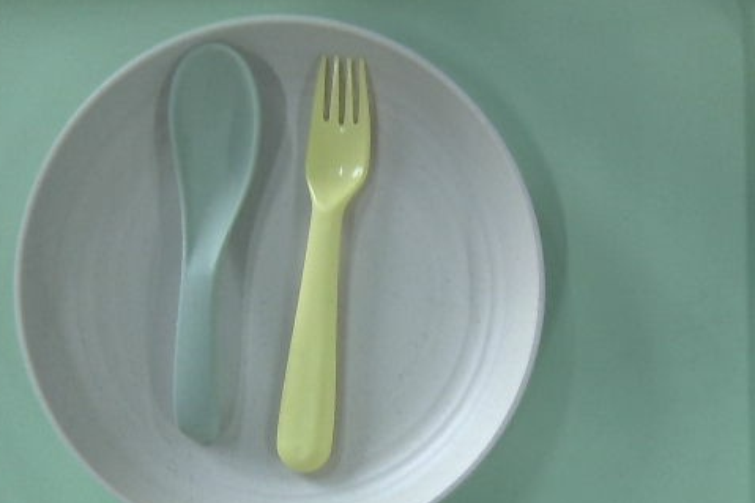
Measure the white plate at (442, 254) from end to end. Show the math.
Real span: about 19.7 cm
Edge pixels: (92, 96), (467, 472)
Apparent span = sqrt((467 - 92)^2 + (472 - 96)^2) = 531 px
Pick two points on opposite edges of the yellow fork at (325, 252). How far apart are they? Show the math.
Real span: about 16.1 cm
Edge pixels: (299, 470), (350, 58)
Apparent span = sqrt((350 - 299)^2 + (470 - 58)^2) = 415 px
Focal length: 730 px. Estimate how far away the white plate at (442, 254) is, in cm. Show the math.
Depth = focal length * real span / apparent span = 730 * 19.7 / 531 = 27.1 cm
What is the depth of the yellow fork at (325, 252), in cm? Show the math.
Depth = focal length * real span / apparent span = 730 * 16.1 / 415 = 28.3 cm
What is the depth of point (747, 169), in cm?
29.3
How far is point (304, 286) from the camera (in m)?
0.285
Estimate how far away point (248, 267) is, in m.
0.295
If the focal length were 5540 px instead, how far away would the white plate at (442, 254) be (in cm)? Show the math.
Depth = focal length * real span / apparent span = 5540 * 19.7 / 531 = 205.5 cm
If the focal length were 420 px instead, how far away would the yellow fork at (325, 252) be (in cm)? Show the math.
Depth = focal length * real span / apparent span = 420 * 16.1 / 415 = 16.3 cm
